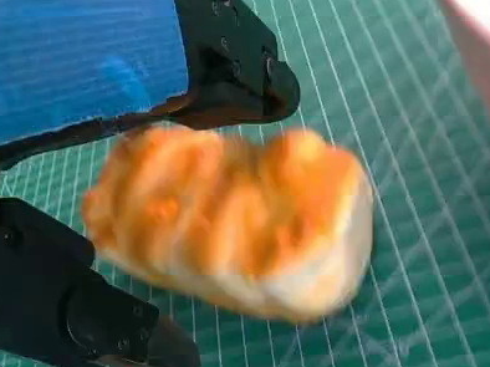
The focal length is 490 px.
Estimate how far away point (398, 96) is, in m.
0.200
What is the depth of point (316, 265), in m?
0.136
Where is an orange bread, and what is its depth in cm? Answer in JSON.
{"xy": [258, 229], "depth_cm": 14.4}
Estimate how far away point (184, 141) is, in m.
0.171
